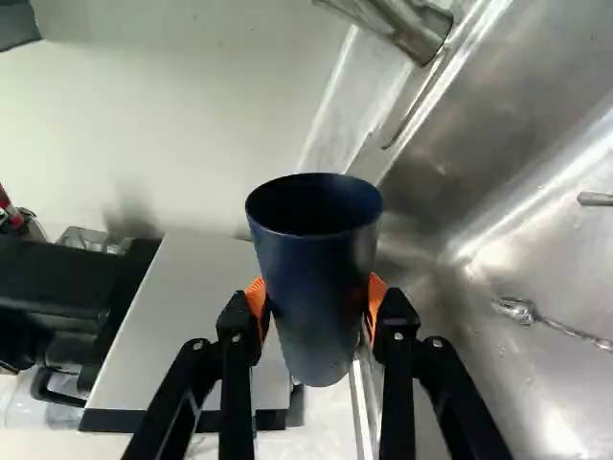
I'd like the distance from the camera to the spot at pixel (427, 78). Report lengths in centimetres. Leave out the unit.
26.5
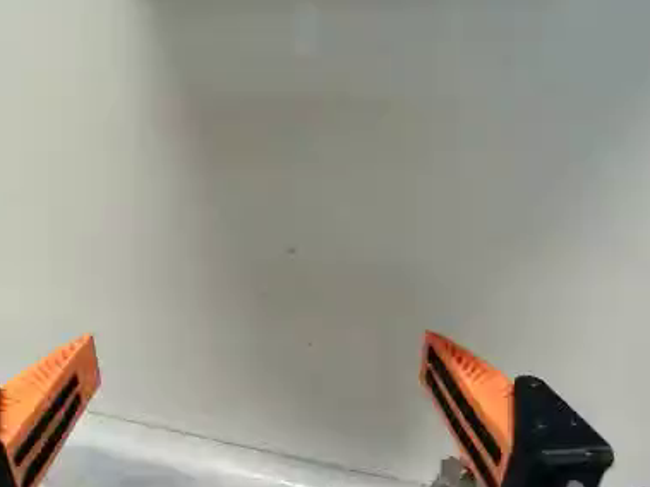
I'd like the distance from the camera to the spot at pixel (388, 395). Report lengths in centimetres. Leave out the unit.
32.1
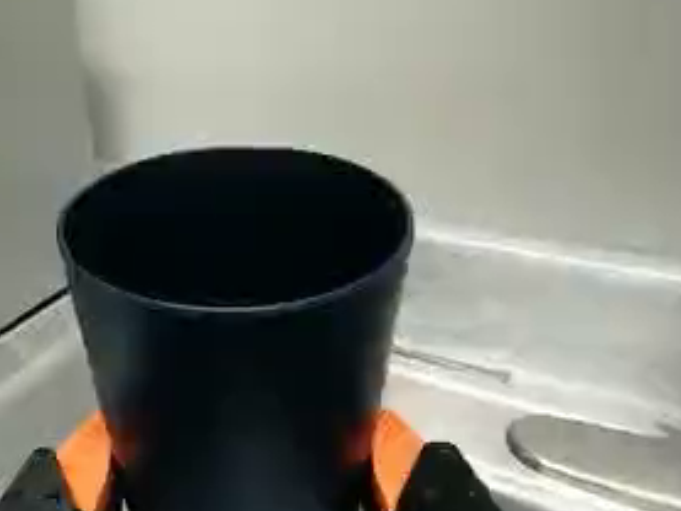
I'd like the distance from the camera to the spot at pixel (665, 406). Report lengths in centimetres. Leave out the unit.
43.1
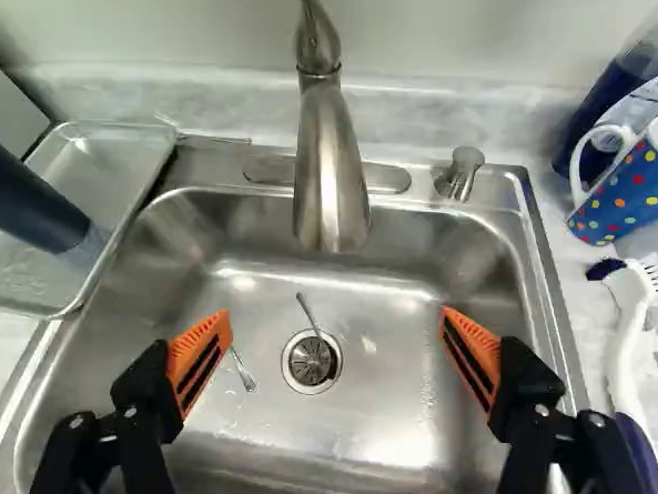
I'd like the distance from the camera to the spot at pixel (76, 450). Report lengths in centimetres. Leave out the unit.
9.0
